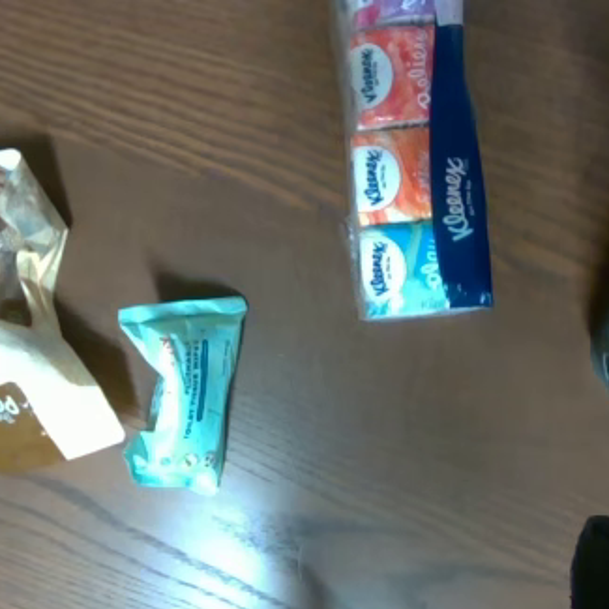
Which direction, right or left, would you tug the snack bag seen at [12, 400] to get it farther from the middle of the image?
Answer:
Left.
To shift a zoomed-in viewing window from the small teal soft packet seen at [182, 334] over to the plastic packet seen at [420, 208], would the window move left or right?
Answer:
Right.
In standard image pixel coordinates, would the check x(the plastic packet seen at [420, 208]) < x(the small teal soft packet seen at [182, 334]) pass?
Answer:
No.
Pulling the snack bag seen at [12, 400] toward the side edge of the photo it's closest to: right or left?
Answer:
Left.
